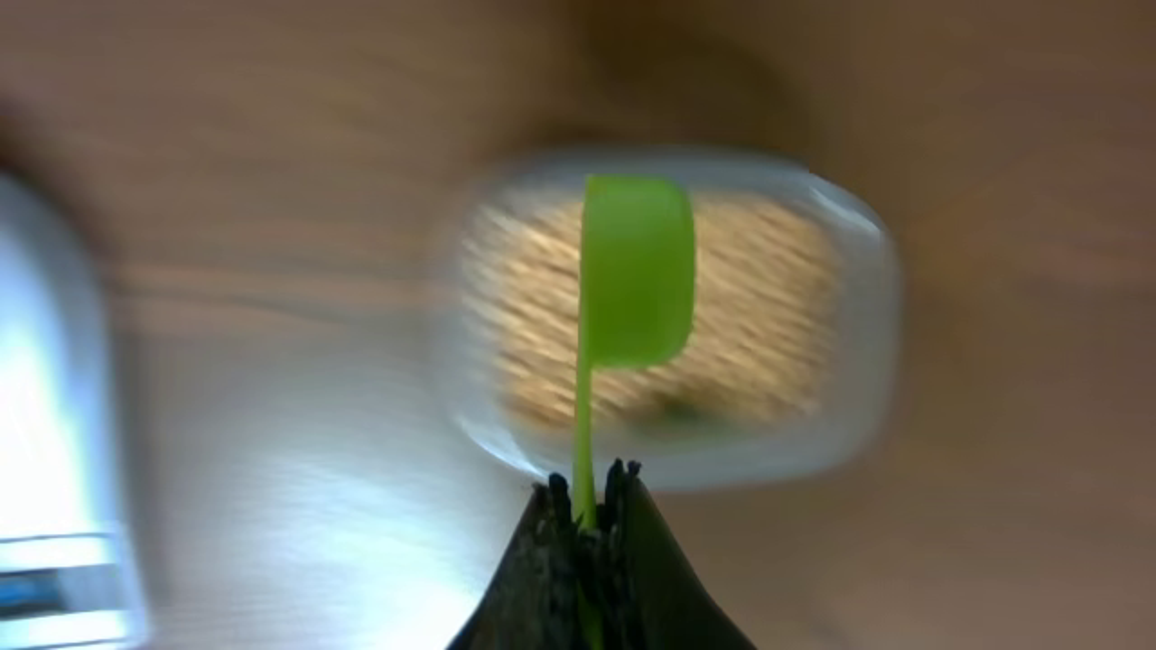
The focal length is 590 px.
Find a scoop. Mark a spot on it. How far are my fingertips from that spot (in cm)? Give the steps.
Where the fingertips would meet: pixel (571, 537), depth ~ 9.5 cm
Scoop: pixel (636, 304), depth ~ 11.5 cm
Forward = object depth - fingertip depth = 11.5 - 9.5 = 2.0 cm
Right of the fingertips ~ 1.3 cm
Down from the fingertips ~ -3.8 cm
Total distance = sqrt(forward**2 + right**2 + down**2) = sqrt(2.0**2 + 1.3**2 + (-3.8)**2) = 4.5 cm
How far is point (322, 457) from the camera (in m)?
0.275
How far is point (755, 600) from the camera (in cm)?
31.5
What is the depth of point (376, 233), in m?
0.264
